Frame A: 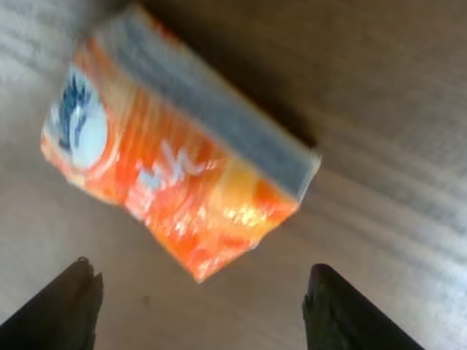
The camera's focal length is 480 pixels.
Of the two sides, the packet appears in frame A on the left.
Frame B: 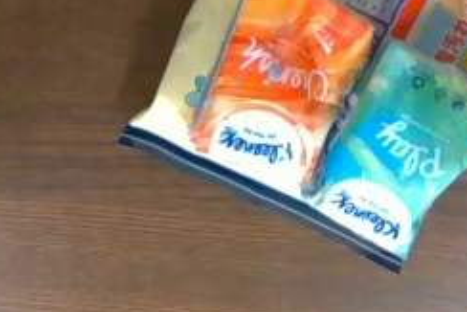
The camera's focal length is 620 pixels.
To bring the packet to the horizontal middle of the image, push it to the left.
